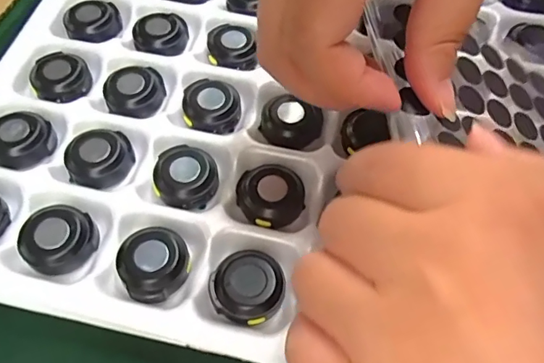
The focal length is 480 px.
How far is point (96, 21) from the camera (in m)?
0.27
